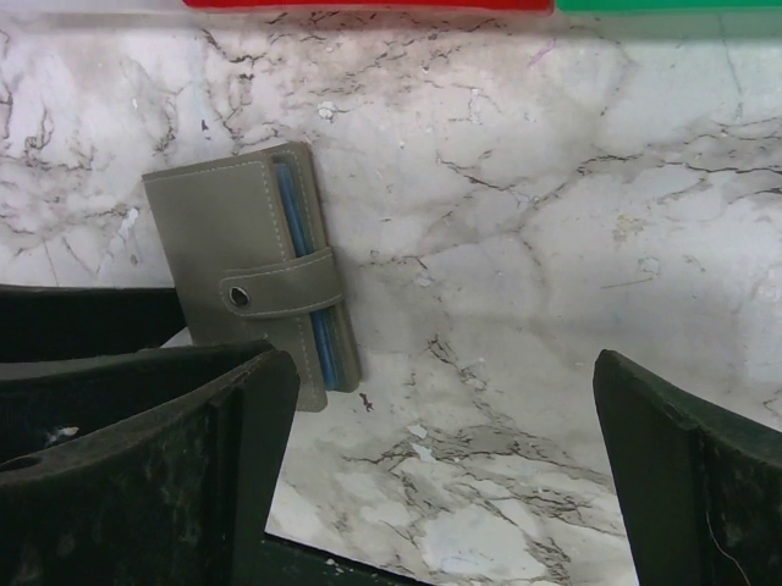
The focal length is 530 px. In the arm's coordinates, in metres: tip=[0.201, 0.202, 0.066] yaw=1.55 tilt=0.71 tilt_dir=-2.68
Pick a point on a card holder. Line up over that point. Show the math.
Card holder: at (236, 208)
Spot straight below the gripper: (502, 311)
Gap right in the image ~ -0.101 m
Gap up in the image ~ 0.038 m
Image right, in the arm's axes = (cos(yaw), sin(yaw)) = (cos(1.55), sin(1.55)) = (0.021, 1.000)
Image up, in the arm's axes = (-sin(yaw), cos(yaw)) = (-1.000, 0.021)
Move = gap right * image right + gap up * image up = -0.101 * (0.021, 1.000) + 0.038 * (-1.000, 0.021) = (-0.040, -0.100) m
Goal = tip + move = (0.201, 0.202) + (-0.040, -0.100) = (0.161, 0.102) m
Distance to move = sqrt((-0.040)**2 + (-0.100)**2) = 0.108 m
Lined up before moving (within 0.02 m)? 0.108 >= 0.02, so no
